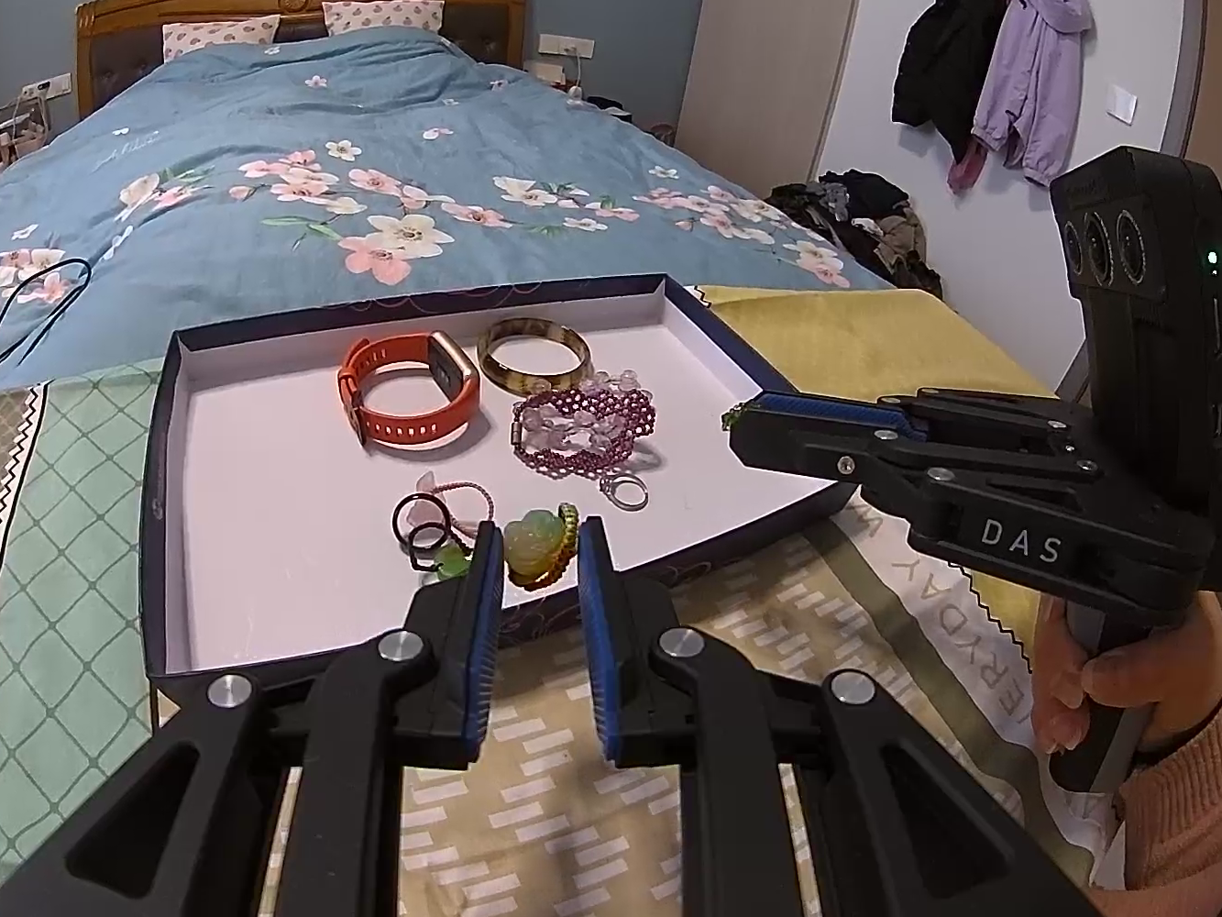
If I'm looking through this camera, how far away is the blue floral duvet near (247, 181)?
about 59.2 cm
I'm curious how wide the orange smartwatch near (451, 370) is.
about 6.4 cm
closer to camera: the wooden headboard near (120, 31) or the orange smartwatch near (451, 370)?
the orange smartwatch
